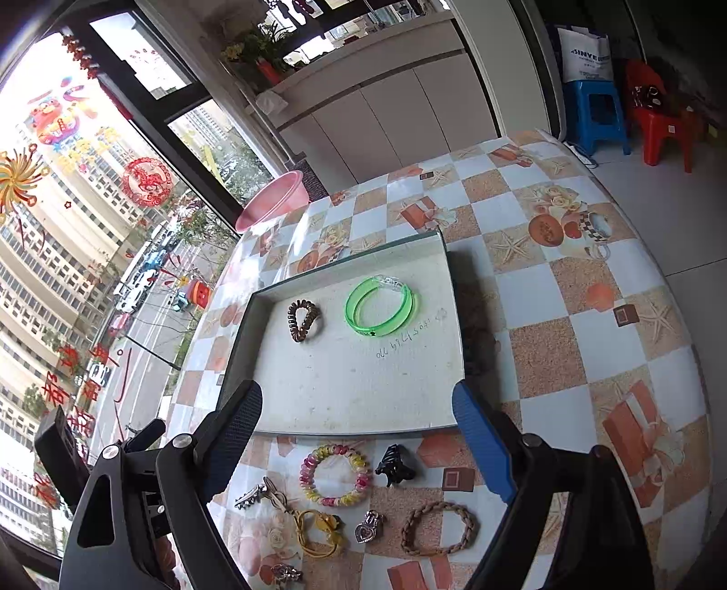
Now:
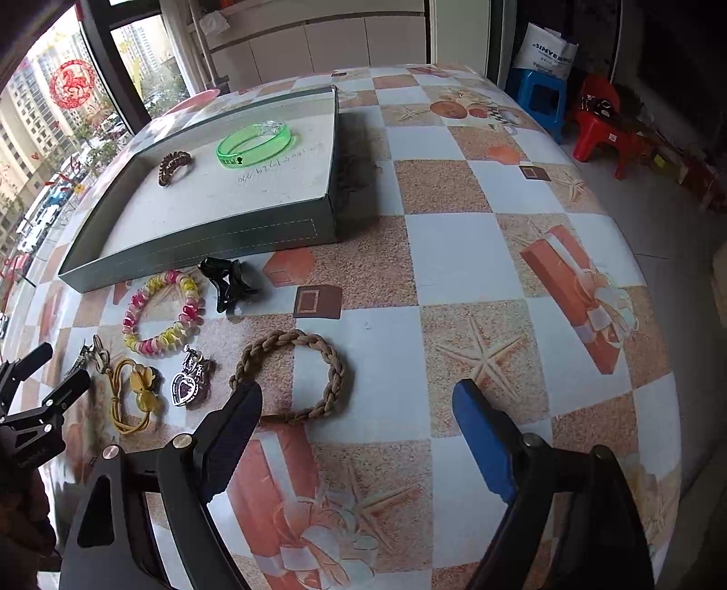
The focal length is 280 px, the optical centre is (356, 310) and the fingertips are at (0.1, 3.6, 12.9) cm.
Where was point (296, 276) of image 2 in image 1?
[442, 459]
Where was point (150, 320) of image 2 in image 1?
[322, 478]
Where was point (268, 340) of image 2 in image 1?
[426, 508]
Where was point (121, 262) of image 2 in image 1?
[291, 430]
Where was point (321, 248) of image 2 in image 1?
[459, 436]
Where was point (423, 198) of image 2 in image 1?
[534, 378]
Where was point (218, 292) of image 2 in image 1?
[384, 469]
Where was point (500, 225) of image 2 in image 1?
[591, 397]
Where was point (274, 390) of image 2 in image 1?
[429, 534]
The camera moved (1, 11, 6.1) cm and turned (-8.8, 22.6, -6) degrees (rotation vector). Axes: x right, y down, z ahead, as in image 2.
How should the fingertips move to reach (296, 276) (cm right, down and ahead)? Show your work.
In image 1: (442, 459)
Lens distortion: too large to triangulate
Depth by eye ≈ 15.8 cm
Right of the camera = (x - centre x) · depth / focal length = (296 - 356) · 15.8 / 280 = -3.4 cm
Down from the camera = (y - centre y) · depth / focal length = (276 - 310) · 15.8 / 280 = -1.9 cm
From the fingertips = (right, down, depth) - fingertips = (-3.4, -1.9, 15.8) - (0.1, 3.6, 12.9) = (-3.5, -5.5, 2.9) cm
Is that point where the fingertips would close? no
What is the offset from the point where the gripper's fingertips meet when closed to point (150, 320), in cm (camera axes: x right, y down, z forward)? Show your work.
In image 1: (322, 478)
Lens distortion: too large to triangulate
Depth by eye ≈ 15.8 cm
Right of the camera ≈ -14.5 cm
Down from the camera ≈ 0.7 cm
From the fingertips = (right, down, depth) - fingertips = (-14.5, 0.7, 15.8) - (0.1, 3.6, 12.9) = (-14.6, -2.9, 2.9) cm
Is that point where the fingertips would close? no
